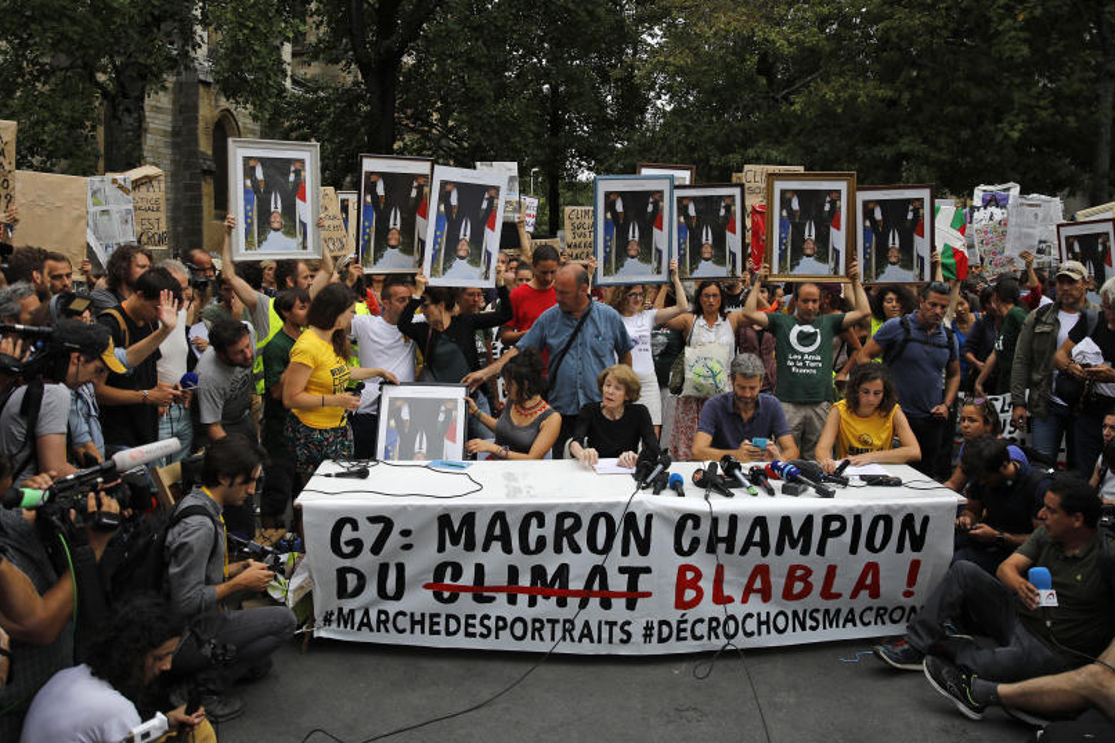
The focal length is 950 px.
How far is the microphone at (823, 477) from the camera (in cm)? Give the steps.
Opposite edges: (793, 463), (846, 466)
True size across the line of sight ≈ 31.6 cm
Apparent size = sqrt((846 - 793)^2 + (466 - 463)^2) = 53 px
Depth = focal length * true size / apparent size = 950 * 31.6 / 53 = 566.4 cm
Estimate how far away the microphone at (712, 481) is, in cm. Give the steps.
Opposite edges: (708, 462), (731, 496)
True size across the line of sight ≈ 23.9 cm
Apparent size = sqrt((731 - 708)^2 + (496 - 462)^2) = 41 px
Depth = focal length * true size / apparent size = 950 * 23.9 / 41 = 553.8 cm
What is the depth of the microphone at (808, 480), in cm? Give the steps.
Opposite edges: (775, 464), (833, 496)
True size across the line of sight ≈ 39.0 cm
Apparent size = sqrt((833 - 775)^2 + (496 - 464)^2) = 66 px
Depth = focal length * true size / apparent size = 950 * 39.0 / 66 = 561.4 cm
